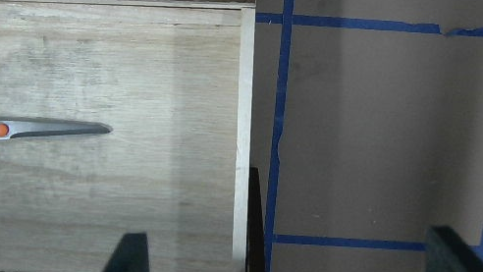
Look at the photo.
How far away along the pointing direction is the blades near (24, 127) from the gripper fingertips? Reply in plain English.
Close to 19.1 cm.
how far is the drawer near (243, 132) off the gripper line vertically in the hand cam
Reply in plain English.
Jog 0.4 cm up.
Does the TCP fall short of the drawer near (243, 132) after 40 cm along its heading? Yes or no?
No.
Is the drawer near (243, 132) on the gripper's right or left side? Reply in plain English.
For the drawer near (243, 132), it's left.
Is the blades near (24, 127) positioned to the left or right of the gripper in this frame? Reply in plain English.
The blades near (24, 127)? left.
